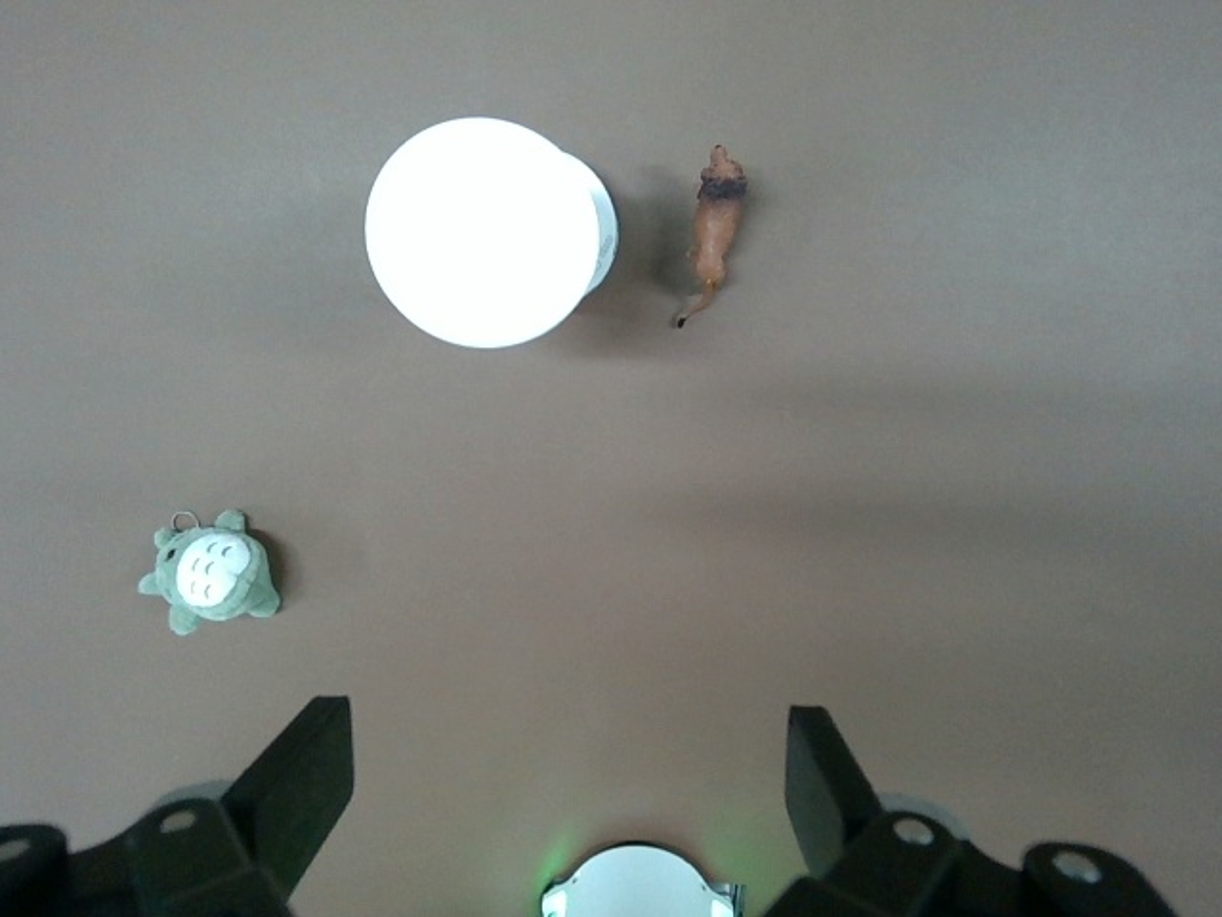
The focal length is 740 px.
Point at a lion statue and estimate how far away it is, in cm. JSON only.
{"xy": [716, 235], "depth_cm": 52.8}
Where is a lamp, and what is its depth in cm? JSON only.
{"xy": [484, 232], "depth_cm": 36.7}
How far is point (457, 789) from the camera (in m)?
0.71
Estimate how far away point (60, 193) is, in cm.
58.7
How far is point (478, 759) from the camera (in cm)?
70.3
